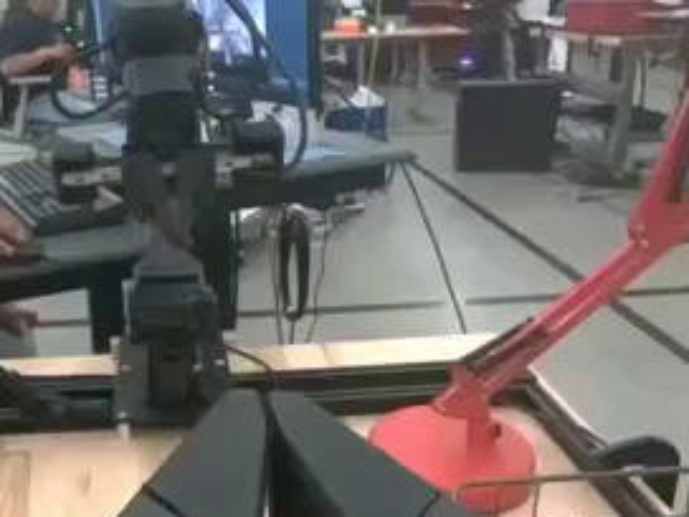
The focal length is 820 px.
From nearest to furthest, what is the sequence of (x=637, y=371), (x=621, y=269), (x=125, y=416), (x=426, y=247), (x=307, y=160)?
(x=621, y=269), (x=125, y=416), (x=307, y=160), (x=637, y=371), (x=426, y=247)

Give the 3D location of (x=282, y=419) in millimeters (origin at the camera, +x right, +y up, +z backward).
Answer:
(-7, -19, -96)

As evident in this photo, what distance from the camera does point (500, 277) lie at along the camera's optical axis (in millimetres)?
3438

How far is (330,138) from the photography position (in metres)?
1.473

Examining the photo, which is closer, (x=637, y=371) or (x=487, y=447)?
(x=487, y=447)

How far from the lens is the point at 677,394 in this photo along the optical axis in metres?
2.700

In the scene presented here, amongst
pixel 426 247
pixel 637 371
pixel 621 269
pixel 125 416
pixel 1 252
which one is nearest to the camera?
pixel 621 269

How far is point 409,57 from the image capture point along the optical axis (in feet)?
16.716

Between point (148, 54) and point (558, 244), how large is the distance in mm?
3383

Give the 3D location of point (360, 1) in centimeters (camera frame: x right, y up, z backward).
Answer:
(7.1, 150.6, -497.1)

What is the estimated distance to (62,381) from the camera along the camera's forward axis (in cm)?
85.0

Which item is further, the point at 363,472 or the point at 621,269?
the point at 621,269

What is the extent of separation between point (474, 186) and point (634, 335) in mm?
1808

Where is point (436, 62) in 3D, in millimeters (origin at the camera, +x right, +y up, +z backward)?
(519, 1167, -5133)

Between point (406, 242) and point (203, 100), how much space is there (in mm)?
3199

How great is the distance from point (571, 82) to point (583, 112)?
189mm

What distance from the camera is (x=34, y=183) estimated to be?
4.235 feet

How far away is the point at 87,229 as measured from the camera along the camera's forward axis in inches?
47.38

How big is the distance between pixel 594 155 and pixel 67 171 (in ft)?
14.888

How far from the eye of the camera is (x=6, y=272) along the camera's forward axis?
1.044 meters

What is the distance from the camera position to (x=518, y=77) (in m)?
5.086

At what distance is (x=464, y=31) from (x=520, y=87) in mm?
515
